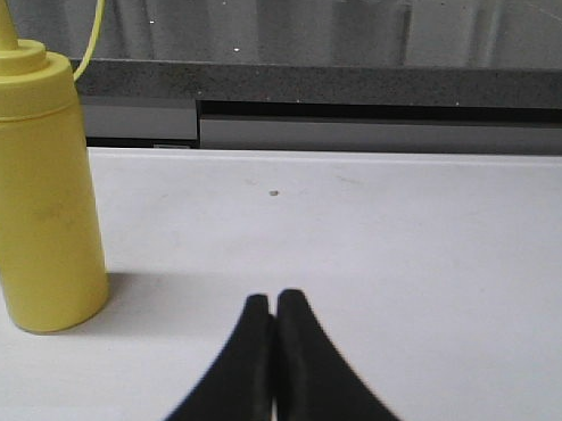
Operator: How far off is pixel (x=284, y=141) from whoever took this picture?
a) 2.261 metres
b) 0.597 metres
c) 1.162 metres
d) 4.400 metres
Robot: b
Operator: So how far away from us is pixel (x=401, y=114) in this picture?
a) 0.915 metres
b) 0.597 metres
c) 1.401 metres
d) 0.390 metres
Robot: b
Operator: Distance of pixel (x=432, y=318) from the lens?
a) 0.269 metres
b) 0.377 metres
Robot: b
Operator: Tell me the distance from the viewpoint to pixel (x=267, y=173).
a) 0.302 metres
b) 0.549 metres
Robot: b
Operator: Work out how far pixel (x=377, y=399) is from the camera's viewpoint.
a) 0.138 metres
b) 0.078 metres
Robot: b
